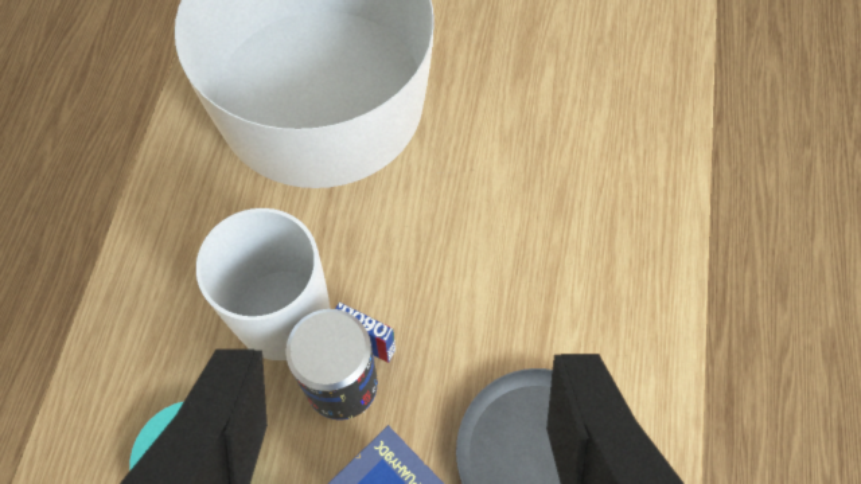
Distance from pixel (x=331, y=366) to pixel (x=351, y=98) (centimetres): 34.3
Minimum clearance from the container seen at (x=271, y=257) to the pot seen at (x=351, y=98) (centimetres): 8.0
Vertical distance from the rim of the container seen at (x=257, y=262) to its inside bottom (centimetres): 12.4
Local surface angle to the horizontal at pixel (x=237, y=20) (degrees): 85
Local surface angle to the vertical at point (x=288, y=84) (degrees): 90
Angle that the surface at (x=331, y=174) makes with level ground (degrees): 85
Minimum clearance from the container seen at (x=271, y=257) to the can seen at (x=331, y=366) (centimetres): 0.8
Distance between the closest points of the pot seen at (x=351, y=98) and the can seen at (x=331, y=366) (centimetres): 16.4
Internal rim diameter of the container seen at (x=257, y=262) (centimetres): 9.1
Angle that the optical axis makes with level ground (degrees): 66
